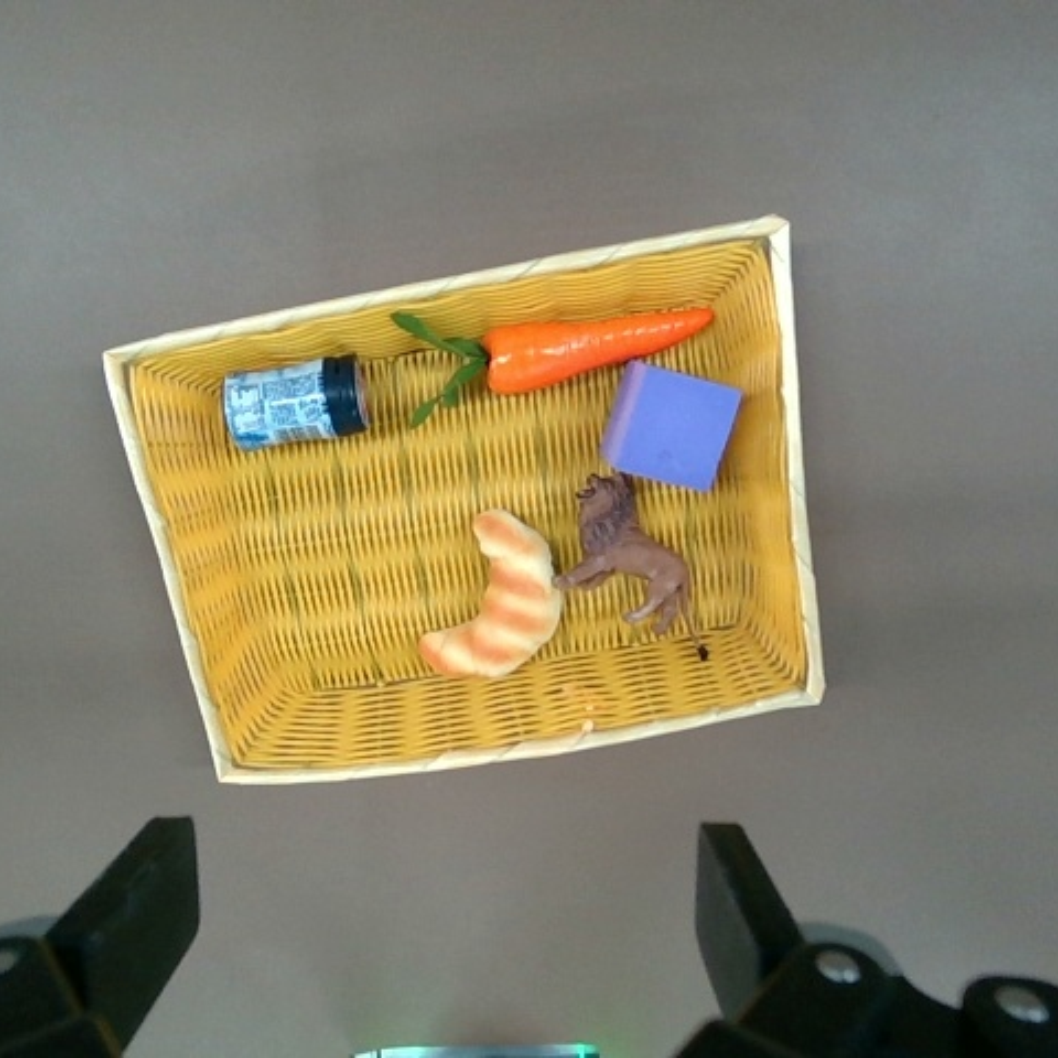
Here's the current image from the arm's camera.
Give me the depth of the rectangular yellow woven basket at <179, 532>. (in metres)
0.519 metres
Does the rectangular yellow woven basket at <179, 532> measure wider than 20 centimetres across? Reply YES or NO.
YES
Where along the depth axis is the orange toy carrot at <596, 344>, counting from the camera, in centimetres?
50.9 centimetres
